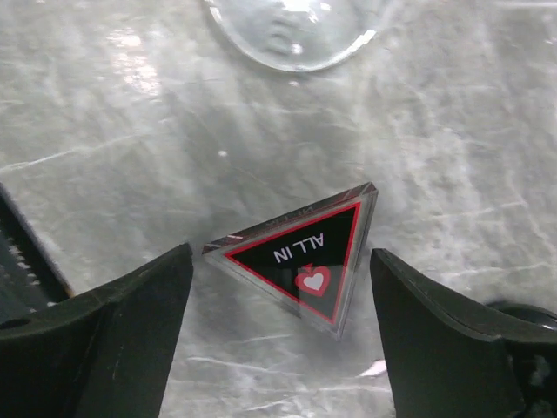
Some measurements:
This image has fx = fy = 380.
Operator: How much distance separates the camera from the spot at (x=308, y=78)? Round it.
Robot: about 13 centimeters
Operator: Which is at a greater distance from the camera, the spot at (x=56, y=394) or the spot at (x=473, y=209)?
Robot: the spot at (x=473, y=209)
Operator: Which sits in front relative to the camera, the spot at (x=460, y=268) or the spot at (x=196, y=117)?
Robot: the spot at (x=196, y=117)
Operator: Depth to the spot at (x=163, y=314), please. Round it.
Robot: about 12 centimeters
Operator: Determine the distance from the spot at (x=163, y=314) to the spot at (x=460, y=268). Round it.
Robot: about 12 centimeters
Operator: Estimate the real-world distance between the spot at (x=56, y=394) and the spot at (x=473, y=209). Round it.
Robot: about 15 centimeters
